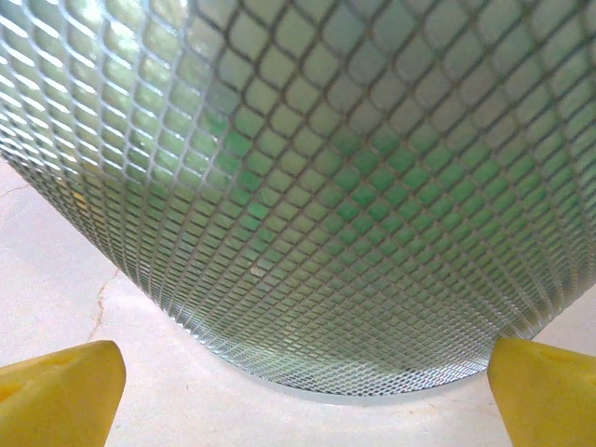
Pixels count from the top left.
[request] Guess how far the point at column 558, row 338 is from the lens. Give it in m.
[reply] 0.148 m
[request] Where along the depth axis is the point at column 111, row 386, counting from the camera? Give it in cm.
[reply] 9.0 cm
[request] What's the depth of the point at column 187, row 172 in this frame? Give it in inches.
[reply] 2.7 in
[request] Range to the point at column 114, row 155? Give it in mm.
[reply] 70 mm
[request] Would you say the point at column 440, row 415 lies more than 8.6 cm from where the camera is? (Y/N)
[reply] Y
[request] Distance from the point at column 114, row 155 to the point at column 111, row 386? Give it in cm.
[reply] 5.9 cm
